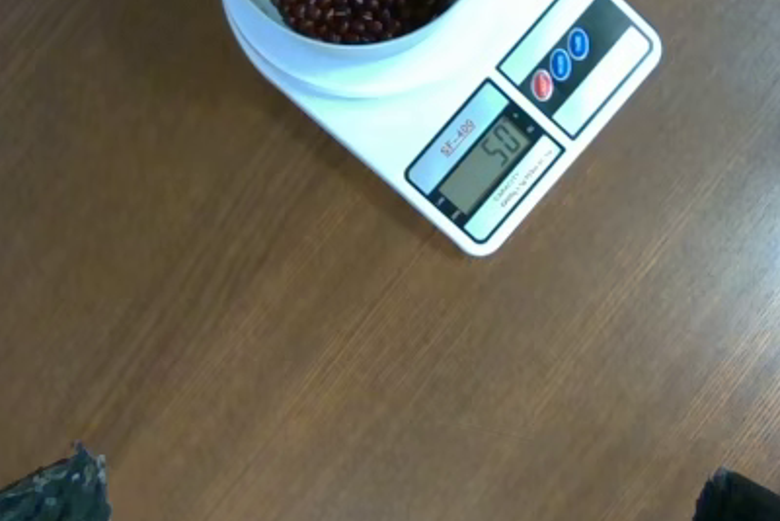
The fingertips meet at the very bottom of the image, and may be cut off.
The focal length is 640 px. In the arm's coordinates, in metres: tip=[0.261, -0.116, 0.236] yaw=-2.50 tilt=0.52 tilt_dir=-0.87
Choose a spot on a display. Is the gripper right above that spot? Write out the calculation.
Display: at (502, 145)
Going straight down, the gripper lands at: (424, 367)
Gap right in the picture: about 0.040 m
Gap up in the picture: about 0.116 m
Picture right, in the arm's axes = (cos(yaw), sin(yaw)) = (cos(-2.50), sin(-2.50)) = (-0.801, -0.598)
Picture up, in the arm's axes = (-sin(yaw), cos(yaw)) = (0.598, -0.801)
Move = gap right * picture right + gap up * picture up = 0.040 * (-0.801, -0.598) + 0.116 * (0.598, -0.801) = (0.037, -0.117) m
Target = tip + move = (0.261, -0.116) + (0.037, -0.117) = (0.298, -0.233) m
Length of the move = sqrt(0.037^2 + (-0.117)^2) = 0.123 m
Lined up (within 0.02 m)? 0.123 >= 0.02, so no
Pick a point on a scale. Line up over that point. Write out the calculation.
Scale: at (472, 112)
Going straight down, the gripper lands at: (424, 367)
Gap right in the picture: about 0.024 m
Gap up in the picture: about 0.133 m
Picture right, in the arm's axes = (cos(yaw), sin(yaw)) = (cos(-2.50), sin(-2.50)) = (-0.801, -0.598)
Picture up, in the arm's axes = (-sin(yaw), cos(yaw)) = (0.598, -0.801)
Move = gap right * picture right + gap up * picture up = 0.024 * (-0.801, -0.598) + 0.133 * (0.598, -0.801) = (0.060, -0.121) m
Target = tip + move = (0.261, -0.116) + (0.060, -0.121) = (0.321, -0.237) m
Length of the move = sqrt(0.060^2 + (-0.121)^2) = 0.135 m
Lined up before moving (within 0.02 m)? 0.135 >= 0.02, so no
